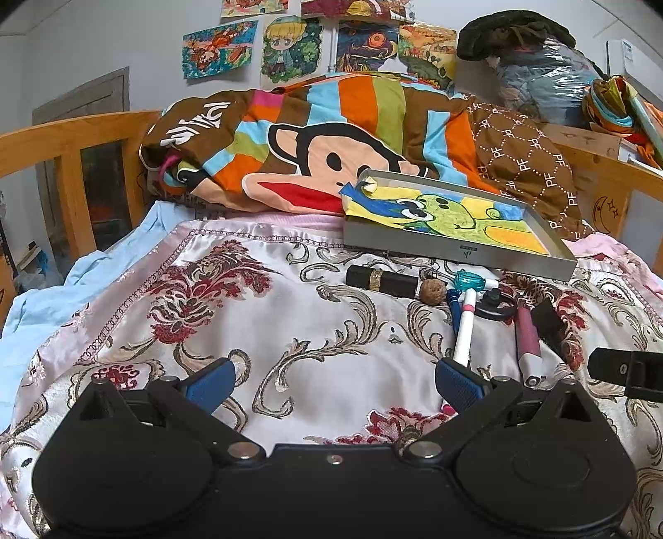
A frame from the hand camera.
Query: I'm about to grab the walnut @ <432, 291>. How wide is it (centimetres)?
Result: Just about 2.9 centimetres.
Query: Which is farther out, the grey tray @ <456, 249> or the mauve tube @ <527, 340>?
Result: The grey tray, I'd say.
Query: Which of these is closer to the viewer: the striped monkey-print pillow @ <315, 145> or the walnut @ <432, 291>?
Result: Pretty sure it's the walnut.
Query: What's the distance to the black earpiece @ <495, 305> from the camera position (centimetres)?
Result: Looks like 31.2 centimetres.
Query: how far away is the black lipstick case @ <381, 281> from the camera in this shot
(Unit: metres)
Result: About 0.342 metres.
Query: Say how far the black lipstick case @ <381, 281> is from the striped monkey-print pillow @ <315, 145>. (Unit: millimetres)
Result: I'd say 387 millimetres.
